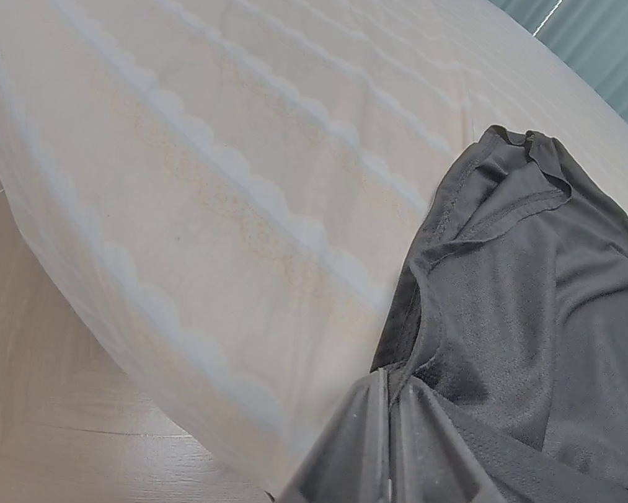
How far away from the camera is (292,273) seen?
6.08 inches

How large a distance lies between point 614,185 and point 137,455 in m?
0.827

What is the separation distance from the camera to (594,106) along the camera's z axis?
616 mm

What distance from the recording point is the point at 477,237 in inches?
7.23

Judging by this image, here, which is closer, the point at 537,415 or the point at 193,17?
the point at 537,415

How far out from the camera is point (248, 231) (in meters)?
0.158

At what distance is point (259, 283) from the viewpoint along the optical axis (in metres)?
0.149

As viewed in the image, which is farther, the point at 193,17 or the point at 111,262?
the point at 193,17

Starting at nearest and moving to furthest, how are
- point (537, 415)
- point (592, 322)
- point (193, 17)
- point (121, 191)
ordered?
point (537, 415) < point (121, 191) < point (592, 322) < point (193, 17)

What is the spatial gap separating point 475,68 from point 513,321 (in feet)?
1.240

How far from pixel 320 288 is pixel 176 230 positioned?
0.238 ft

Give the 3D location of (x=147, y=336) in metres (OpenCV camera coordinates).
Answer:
(-0.080, 0.040, 0.149)

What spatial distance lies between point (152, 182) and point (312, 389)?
124 millimetres

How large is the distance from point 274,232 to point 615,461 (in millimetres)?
237

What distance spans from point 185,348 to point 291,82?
0.186 meters

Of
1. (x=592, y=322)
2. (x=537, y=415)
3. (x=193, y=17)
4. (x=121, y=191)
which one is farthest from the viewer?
(x=193, y=17)

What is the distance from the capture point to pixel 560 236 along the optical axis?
0.216 m

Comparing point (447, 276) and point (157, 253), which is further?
point (447, 276)

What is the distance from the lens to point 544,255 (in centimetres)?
18.5

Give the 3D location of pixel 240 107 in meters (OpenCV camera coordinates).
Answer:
(-0.049, -0.088, 0.192)

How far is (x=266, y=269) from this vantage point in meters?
0.152

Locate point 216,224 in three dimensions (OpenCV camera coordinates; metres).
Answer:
(-0.047, -0.012, 0.156)

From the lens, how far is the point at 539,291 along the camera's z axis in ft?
0.540
